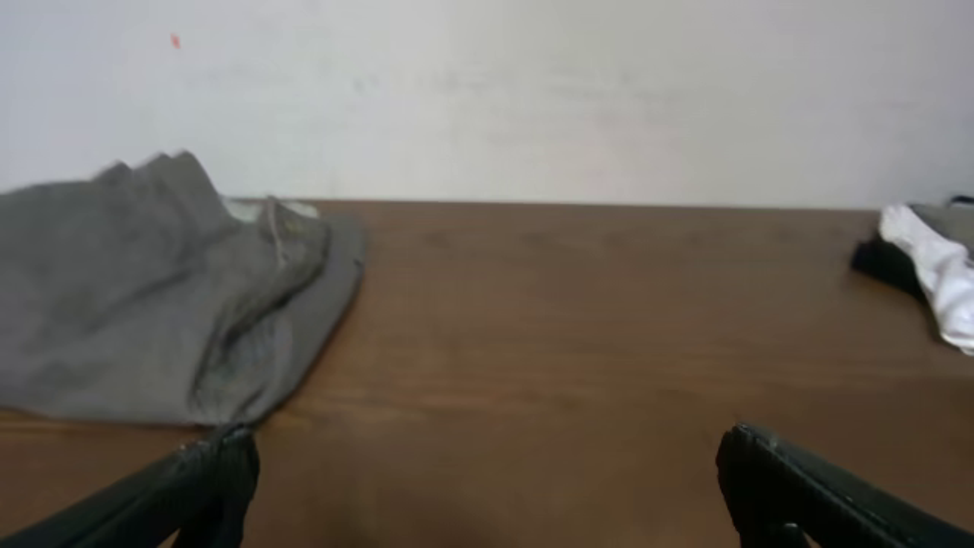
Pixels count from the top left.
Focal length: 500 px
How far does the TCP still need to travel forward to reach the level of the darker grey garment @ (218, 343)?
177mm
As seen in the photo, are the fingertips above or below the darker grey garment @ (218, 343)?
below
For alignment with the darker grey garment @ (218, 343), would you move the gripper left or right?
left
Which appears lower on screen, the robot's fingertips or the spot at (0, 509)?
the spot at (0, 509)
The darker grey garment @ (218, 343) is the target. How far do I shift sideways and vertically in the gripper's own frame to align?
left by 165mm and down by 96mm
